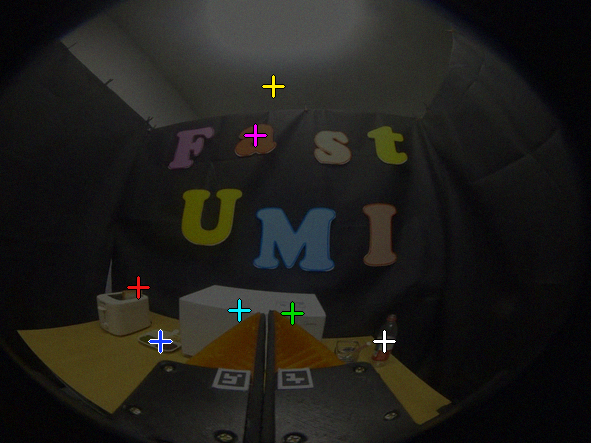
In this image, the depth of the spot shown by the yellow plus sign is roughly 2.078m.
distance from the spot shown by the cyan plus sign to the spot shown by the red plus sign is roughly 0.777m
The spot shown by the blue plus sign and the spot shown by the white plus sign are 0.717m apart.
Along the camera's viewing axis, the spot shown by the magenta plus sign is 1.078m out.
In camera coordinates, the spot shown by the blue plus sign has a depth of 0.500m.
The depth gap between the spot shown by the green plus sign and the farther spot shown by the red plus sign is 0.349m.
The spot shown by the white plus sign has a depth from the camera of 0.481m.
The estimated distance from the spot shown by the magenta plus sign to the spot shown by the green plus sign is 1.024m.
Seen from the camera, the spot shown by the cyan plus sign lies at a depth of 0.469m.
